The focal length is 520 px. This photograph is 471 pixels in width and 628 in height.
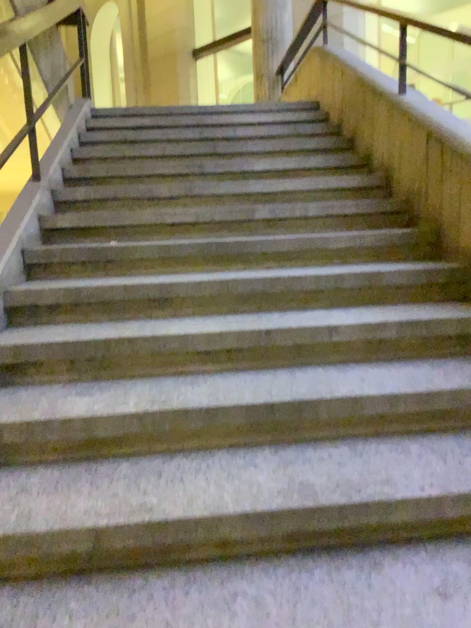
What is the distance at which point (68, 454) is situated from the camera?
1.56 metres

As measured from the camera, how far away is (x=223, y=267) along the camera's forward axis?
7.97 feet

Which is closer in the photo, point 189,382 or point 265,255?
point 189,382

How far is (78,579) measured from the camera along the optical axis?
1.24 m

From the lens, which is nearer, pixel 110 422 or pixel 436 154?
pixel 110 422

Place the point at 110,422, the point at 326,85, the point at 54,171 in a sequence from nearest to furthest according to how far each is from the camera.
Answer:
1. the point at 110,422
2. the point at 54,171
3. the point at 326,85

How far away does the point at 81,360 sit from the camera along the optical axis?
186cm

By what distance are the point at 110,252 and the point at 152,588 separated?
64.1 inches

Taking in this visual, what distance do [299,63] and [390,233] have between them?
9.63 ft

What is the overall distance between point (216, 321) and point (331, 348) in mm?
444

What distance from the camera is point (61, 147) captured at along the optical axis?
3113 millimetres

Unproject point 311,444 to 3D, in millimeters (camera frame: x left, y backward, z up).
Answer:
(-229, -1544, -406)

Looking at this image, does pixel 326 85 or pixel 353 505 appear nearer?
pixel 353 505

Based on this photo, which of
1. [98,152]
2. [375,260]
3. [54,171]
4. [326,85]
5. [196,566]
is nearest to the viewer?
[196,566]

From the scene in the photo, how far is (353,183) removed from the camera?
10.0 feet

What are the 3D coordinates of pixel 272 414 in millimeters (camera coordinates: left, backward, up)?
(-117, -1607, -332)

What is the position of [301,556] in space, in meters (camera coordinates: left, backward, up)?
(-0.17, -1.28, -0.61)

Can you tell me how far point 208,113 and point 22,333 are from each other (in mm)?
3066

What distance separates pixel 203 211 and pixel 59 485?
1.75 metres

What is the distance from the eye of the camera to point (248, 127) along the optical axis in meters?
4.01

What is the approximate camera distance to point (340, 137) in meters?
3.81

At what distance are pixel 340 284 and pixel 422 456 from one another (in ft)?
2.88

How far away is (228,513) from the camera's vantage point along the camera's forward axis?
4.17 feet
